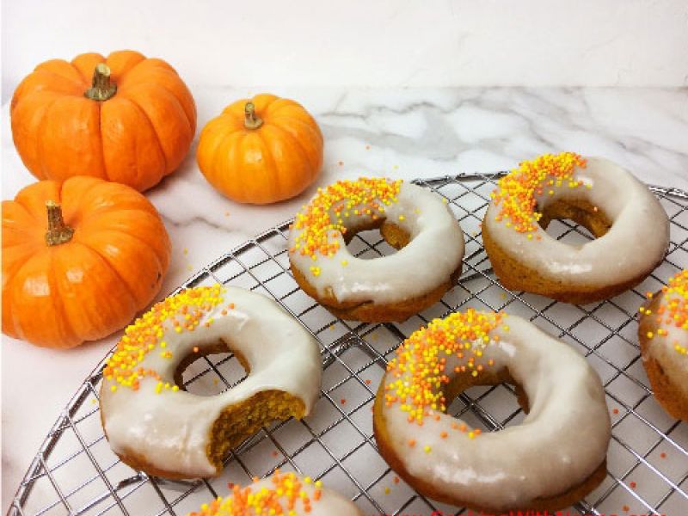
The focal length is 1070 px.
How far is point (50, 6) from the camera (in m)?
0.548
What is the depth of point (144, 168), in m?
0.506
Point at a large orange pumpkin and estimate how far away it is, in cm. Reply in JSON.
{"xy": [104, 119], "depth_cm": 49.1}
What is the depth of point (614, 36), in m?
0.543
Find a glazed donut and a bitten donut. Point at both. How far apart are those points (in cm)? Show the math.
Glazed donut: at (509, 451), depth ≈ 36.2 cm
Bitten donut: at (193, 418), depth ≈ 37.7 cm
Offset across the image ≈ 11.0 cm
Depth offset = 37.7 - 36.2 = 1.5 cm
Total distance = √(offset across the image² + depth offset²) = √(11.0² + 1.5²) = 11.1 cm
